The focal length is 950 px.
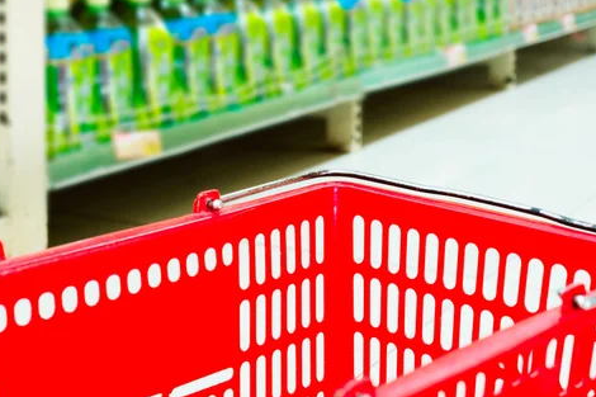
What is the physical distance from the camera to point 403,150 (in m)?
3.31

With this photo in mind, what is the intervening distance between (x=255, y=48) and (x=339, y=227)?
1.54 m

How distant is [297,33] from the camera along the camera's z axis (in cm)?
290

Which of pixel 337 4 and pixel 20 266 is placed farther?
pixel 337 4

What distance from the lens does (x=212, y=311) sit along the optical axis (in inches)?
44.8

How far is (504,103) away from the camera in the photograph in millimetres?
4218

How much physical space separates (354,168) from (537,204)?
2.17 feet

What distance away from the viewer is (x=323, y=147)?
11.0ft

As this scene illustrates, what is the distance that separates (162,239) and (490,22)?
3.31 metres

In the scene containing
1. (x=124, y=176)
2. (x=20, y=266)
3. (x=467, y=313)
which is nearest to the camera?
(x=20, y=266)

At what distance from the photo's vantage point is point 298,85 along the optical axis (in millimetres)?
2946

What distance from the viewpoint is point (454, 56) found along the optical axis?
3.73 metres

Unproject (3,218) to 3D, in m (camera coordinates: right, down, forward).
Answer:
(-0.60, 0.04, 1.95)

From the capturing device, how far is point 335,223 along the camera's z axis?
1.22m

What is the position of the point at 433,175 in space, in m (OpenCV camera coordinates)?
(0.42, -0.07, 2.94)

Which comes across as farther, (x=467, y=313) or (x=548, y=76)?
(x=548, y=76)

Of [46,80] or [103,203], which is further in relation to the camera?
[103,203]

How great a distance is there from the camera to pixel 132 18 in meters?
2.36

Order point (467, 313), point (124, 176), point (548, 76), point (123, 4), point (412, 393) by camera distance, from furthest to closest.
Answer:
point (548, 76) → point (124, 176) → point (123, 4) → point (467, 313) → point (412, 393)

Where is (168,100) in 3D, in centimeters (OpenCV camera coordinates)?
(-33, -25, 241)

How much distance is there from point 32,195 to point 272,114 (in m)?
0.97

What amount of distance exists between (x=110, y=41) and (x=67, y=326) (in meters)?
1.30

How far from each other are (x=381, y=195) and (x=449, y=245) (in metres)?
1.05
